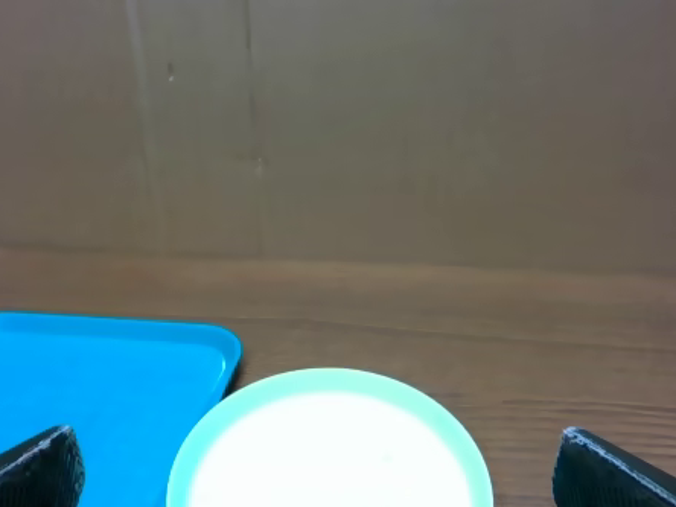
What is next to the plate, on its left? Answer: A tray is next to the plate on its left.
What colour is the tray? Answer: The tray is bright blue.
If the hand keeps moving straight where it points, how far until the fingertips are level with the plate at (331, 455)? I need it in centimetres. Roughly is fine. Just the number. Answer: 17
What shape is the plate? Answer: The plate is round.
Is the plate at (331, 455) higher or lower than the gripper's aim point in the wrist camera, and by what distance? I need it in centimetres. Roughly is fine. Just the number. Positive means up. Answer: -17
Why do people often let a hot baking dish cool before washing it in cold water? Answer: A sudden change in temperature can make the dish crack or warp.
